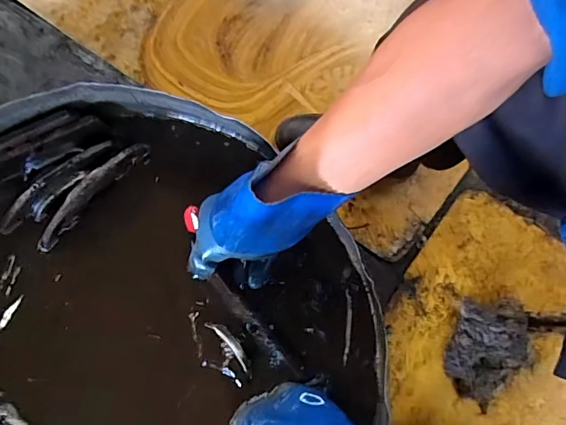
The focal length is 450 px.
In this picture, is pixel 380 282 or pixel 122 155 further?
pixel 380 282

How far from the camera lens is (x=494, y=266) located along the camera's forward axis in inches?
33.21

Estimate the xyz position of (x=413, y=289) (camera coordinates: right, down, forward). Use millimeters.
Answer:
(242, 143, 829)

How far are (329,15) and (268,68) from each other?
19.5 centimetres

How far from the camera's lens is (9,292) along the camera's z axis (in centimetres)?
49.7

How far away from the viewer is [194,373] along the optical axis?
1.605 ft

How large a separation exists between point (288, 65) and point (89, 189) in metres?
0.605

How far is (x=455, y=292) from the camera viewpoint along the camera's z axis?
2.735ft

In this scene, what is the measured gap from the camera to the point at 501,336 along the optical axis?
76.1 cm

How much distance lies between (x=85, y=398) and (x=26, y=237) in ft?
0.632

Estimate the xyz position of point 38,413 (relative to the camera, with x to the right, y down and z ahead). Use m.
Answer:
(-0.259, 0.213, 0.477)

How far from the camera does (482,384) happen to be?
0.779 m

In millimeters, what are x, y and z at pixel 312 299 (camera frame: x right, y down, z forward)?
(33, 98, 505)

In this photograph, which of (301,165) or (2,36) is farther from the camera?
(2,36)

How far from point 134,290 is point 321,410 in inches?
9.57

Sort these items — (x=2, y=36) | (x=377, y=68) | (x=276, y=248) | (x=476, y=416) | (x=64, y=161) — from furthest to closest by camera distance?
1. (x=2, y=36)
2. (x=476, y=416)
3. (x=64, y=161)
4. (x=276, y=248)
5. (x=377, y=68)

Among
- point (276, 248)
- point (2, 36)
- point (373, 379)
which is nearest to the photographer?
point (276, 248)

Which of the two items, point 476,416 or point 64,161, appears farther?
point 476,416

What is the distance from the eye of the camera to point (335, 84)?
3.114 ft

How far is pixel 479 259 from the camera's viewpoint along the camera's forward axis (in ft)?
2.764

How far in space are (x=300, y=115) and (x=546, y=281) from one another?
56.3 cm

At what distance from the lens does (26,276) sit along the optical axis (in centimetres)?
50.3

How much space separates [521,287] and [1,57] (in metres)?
1.121
